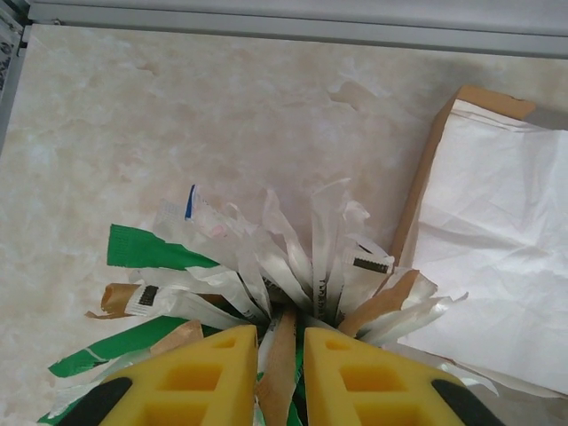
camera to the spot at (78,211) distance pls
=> 0.355 m.
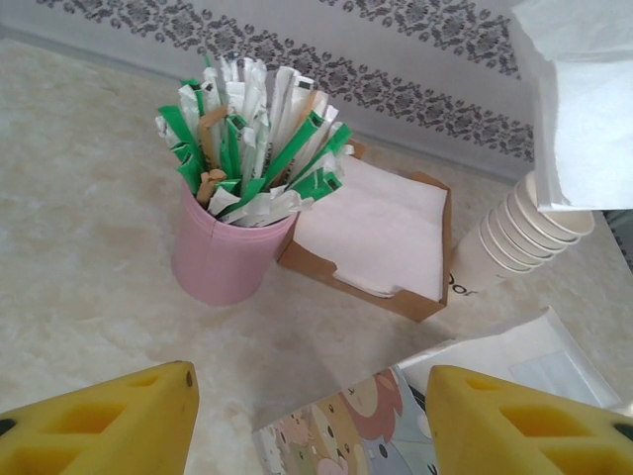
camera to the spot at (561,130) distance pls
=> 0.226 m.
